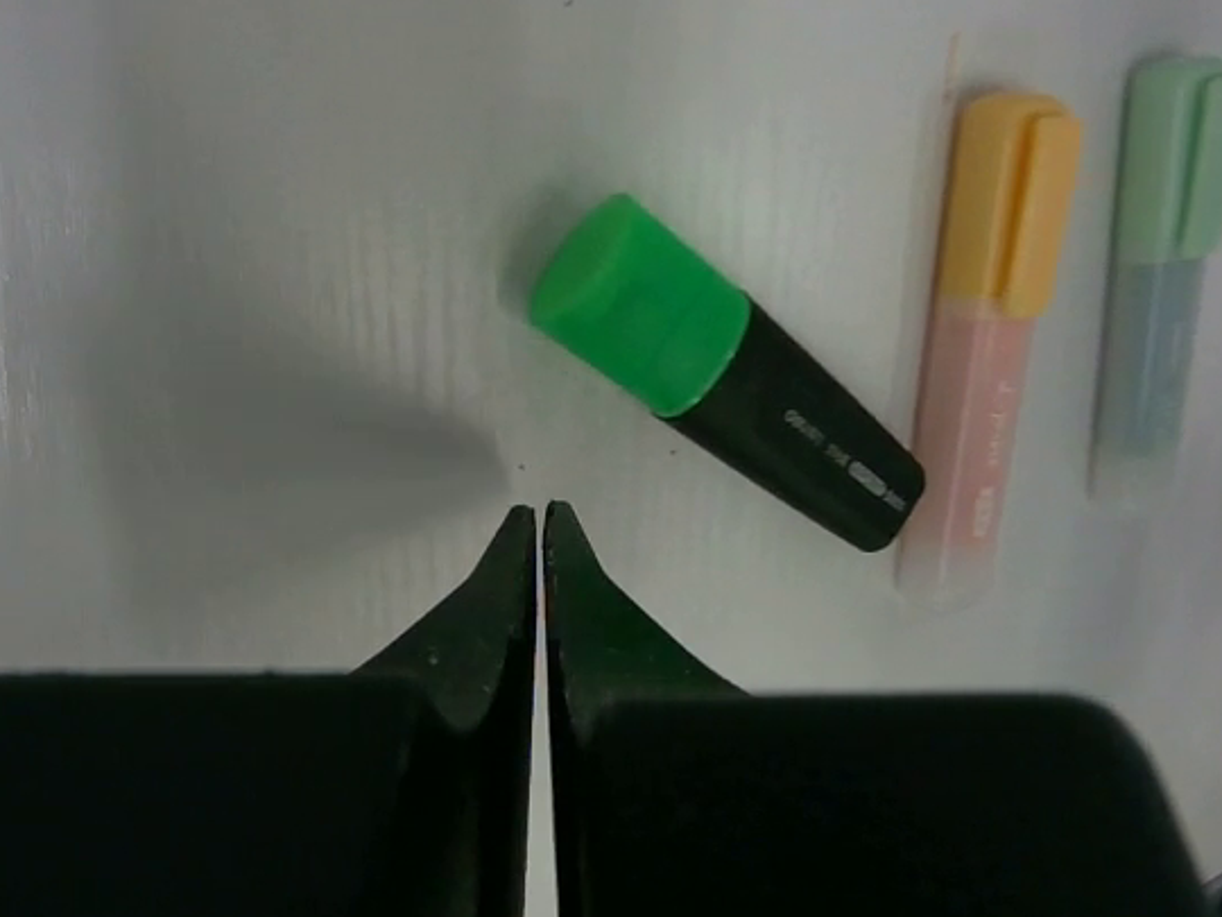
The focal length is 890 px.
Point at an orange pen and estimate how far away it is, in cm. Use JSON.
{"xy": [1017, 141], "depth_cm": 17.7}
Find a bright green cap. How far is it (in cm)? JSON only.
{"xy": [625, 295], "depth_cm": 14.4}
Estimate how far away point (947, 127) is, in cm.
18.6
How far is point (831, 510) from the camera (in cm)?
18.5
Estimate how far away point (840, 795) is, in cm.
3.2
